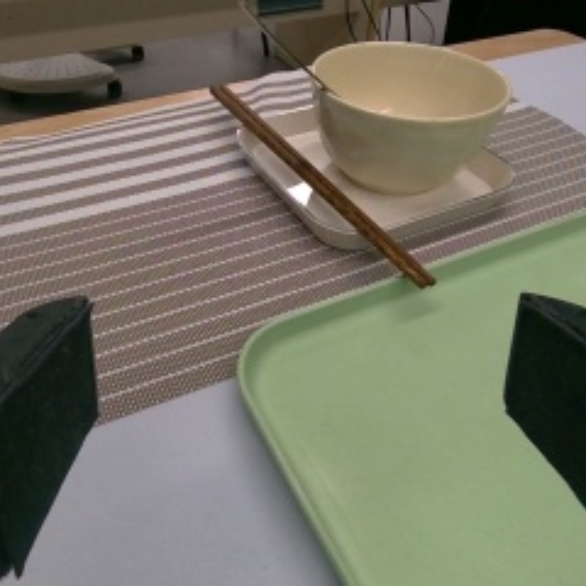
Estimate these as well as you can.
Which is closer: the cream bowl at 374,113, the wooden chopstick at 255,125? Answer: the cream bowl
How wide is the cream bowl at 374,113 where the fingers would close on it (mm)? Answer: Roughly 101 mm.
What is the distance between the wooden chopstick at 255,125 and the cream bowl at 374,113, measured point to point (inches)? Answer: Roughly 4.1 in in a straight line.
